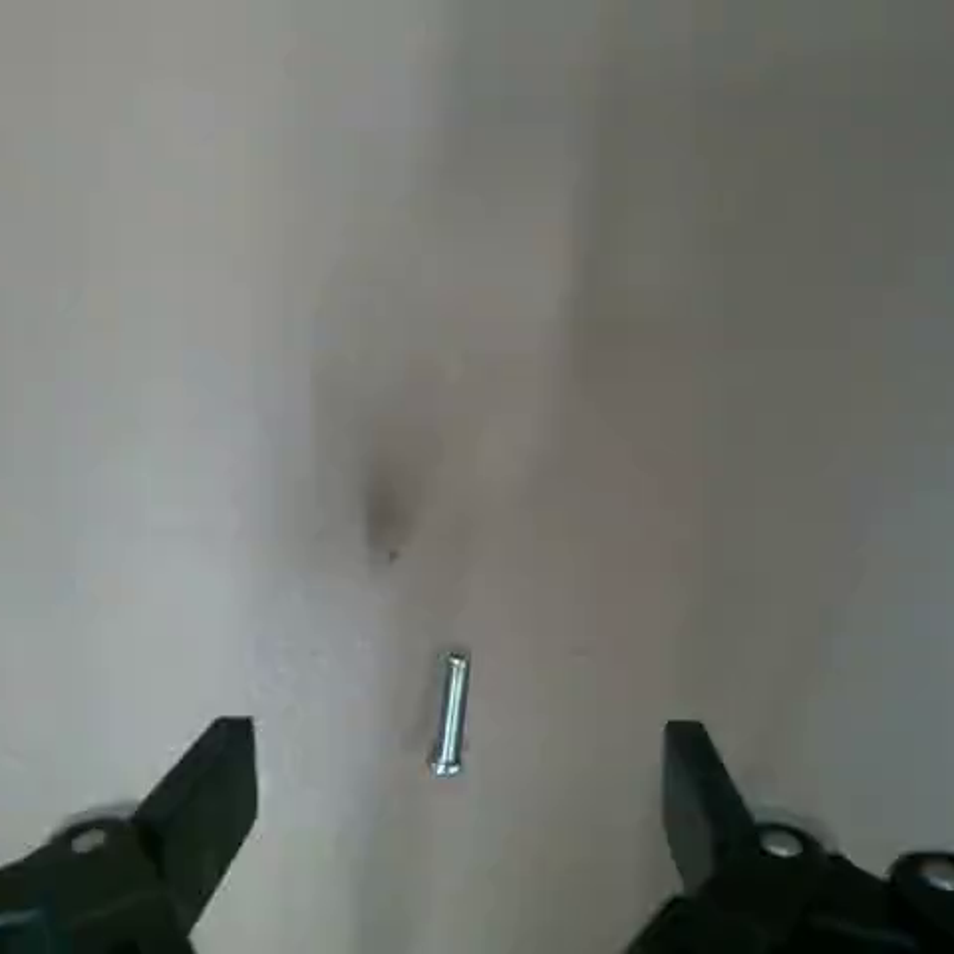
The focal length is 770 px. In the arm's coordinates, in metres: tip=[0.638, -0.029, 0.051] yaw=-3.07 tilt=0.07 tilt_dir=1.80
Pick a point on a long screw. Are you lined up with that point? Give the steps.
Long screw: pixel (446, 712)
Spot straight below the gripper: (475, 635)
Error right in the picture ≈ -0.008 m
Error up in the picture ≈ -0.024 m
Picture right, in the arm's axes = (cos(yaw), sin(yaw)) = (cos(-3.07), sin(-3.07)) = (-0.997, -0.072)
Picture up, in the arm's axes = (-sin(yaw), cos(yaw)) = (0.072, -0.997)
Move = error right × picture right + error up × picture up = -0.008 × (-0.997, -0.072) + (-0.024) × (0.072, -0.997) = (0.006, 0.025) m
Goal = tip + move = (0.638, -0.029) + (0.006, 0.025) = (0.644, -0.004) m
Distance to move = √(0.006² + 0.025²) = 0.026 m
Lined up (within 0.02 m)? 0.026 ≥ 0.02, so no
